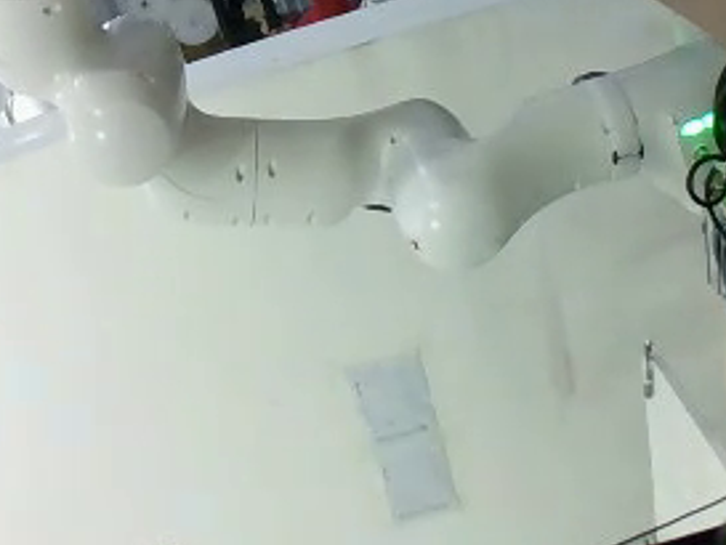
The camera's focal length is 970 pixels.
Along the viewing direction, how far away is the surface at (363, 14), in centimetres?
About 198 centimetres from the camera.
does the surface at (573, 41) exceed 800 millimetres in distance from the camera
yes
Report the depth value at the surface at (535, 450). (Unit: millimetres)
The surface at (535, 450) sits about 2498 millimetres away.
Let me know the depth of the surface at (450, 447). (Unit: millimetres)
About 2440 millimetres.
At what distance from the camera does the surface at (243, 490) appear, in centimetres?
Close to 240 centimetres.
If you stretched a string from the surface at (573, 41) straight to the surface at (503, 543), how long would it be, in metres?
Around 1.46 metres, point to point.
